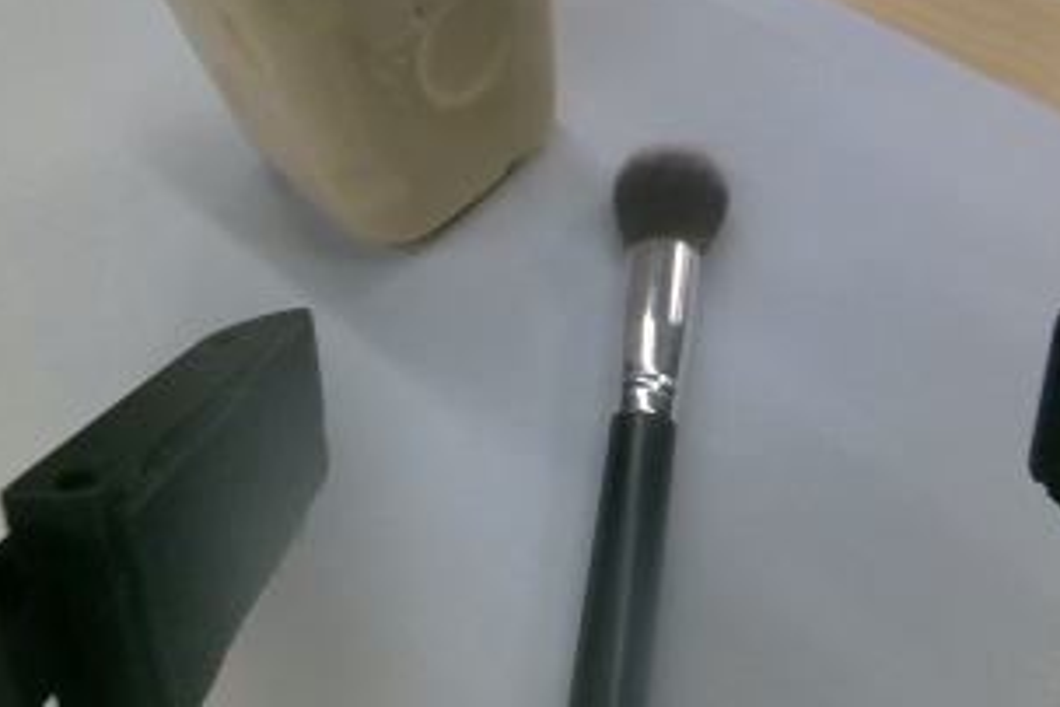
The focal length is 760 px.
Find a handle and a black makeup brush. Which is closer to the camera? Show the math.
Handle: pixel (617, 628), depth ≈ 16.0 cm
Black makeup brush: pixel (666, 190), depth ≈ 21.3 cm
Depths: 16.0 < 21.3
Closer: handle
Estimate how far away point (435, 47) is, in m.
0.18
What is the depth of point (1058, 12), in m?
0.32
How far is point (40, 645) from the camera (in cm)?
5.2
